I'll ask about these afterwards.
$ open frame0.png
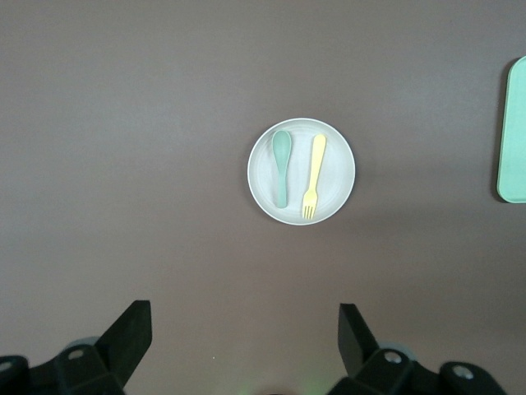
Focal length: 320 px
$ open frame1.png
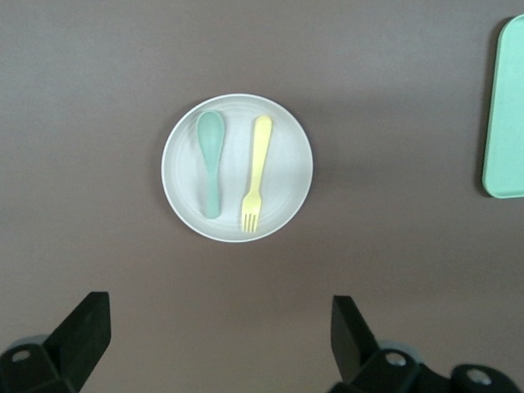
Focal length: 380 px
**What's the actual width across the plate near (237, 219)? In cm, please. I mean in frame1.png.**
Roughly 20 centimeters.

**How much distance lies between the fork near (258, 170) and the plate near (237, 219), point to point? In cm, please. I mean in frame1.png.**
Just about 8 centimeters.

